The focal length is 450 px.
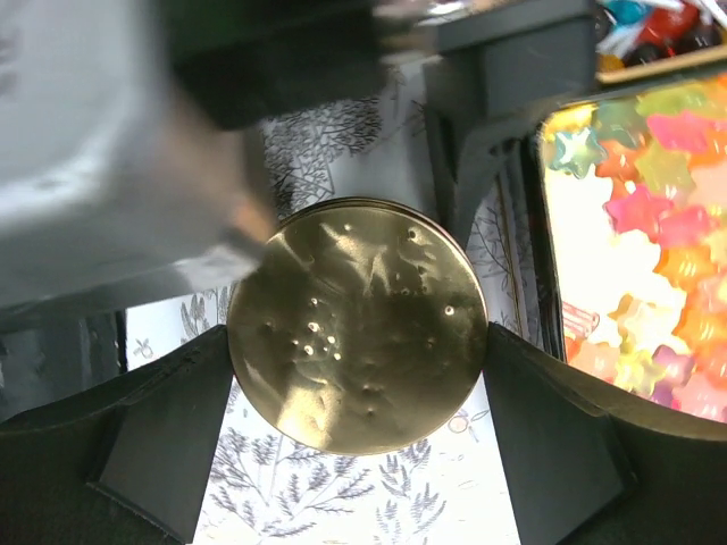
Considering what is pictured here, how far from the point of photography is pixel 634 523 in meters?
0.068

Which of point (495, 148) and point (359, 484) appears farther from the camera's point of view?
point (359, 484)

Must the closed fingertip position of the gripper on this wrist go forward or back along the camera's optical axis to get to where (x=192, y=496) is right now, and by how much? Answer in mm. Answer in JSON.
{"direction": "back", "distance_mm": 39}

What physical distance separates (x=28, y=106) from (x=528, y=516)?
0.122 meters

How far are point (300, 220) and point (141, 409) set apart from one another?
0.225ft

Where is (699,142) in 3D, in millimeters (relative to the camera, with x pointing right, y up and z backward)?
(124, 50, -164)

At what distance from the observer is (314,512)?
0.236 metres

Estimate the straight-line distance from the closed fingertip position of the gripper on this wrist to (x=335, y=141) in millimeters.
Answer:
89

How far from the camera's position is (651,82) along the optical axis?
13.1 cm

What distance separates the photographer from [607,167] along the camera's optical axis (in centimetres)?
17.7

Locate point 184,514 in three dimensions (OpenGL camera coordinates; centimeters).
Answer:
(-4.3, -5.7, -10.5)

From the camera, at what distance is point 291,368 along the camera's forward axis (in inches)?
5.57

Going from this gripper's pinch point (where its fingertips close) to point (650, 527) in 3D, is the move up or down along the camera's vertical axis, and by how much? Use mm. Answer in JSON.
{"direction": "down", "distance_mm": 18}

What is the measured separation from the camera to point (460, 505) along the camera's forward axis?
0.747 feet

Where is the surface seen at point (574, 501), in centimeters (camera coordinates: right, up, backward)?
(4.0, -4.3, -8.4)

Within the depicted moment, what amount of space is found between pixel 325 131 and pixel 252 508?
0.647ft

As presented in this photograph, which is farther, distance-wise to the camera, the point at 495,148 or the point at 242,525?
the point at 242,525

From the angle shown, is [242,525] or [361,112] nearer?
[361,112]

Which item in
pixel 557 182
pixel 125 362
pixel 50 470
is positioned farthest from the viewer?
pixel 125 362

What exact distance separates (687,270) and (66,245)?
0.219 m

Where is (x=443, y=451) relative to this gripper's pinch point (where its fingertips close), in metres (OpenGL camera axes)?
(0.041, -0.067, -0.072)

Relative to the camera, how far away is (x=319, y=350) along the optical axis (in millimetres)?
140

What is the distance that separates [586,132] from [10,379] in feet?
0.987

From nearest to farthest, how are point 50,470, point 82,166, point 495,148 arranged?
1. point 82,166
2. point 50,470
3. point 495,148

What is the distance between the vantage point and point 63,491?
0.209 feet

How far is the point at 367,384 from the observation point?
142mm
